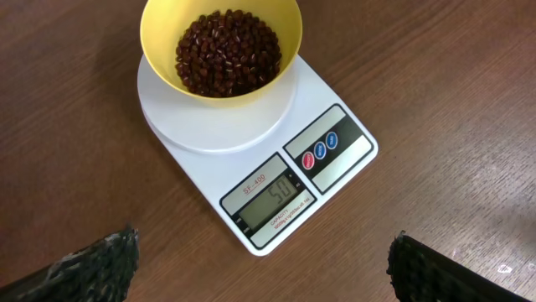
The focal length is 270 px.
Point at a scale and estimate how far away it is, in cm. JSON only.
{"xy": [210, 135], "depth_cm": 23.3}
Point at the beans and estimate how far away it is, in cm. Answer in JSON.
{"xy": [228, 52], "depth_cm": 23.1}
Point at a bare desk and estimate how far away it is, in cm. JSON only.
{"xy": [469, 101], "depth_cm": 28.0}
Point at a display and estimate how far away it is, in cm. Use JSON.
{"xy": [270, 201], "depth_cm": 23.7}
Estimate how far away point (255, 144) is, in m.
0.240
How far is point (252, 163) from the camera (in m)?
0.240
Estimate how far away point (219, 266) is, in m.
0.242
